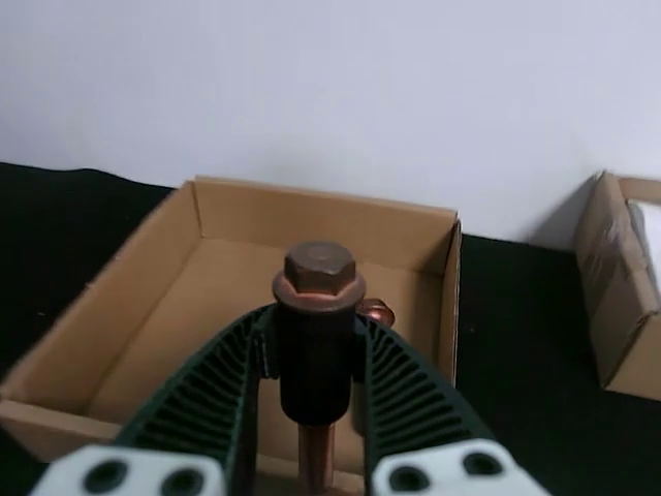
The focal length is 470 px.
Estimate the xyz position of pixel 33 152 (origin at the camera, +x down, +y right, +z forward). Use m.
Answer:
(-0.069, -0.225, 0.363)

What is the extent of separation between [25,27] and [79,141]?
79mm

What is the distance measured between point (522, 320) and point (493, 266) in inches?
1.76

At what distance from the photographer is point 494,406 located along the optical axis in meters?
0.21

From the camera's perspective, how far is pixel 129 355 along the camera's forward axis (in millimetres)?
232

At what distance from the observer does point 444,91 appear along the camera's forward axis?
0.867ft

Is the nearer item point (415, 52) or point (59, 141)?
point (415, 52)

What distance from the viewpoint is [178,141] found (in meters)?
0.33

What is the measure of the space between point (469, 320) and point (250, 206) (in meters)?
0.14

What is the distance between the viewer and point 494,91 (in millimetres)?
258

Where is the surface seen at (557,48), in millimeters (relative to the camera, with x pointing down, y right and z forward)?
(-98, 117, 239)

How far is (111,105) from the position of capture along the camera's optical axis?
0.32 meters

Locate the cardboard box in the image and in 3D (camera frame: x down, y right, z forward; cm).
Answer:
[320,202], at (-2.3, -0.3, 27.1)

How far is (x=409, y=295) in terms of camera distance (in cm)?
26.5

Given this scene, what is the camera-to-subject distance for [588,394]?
214 mm

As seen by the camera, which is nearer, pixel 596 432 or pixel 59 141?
pixel 596 432

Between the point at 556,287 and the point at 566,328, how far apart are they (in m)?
0.03
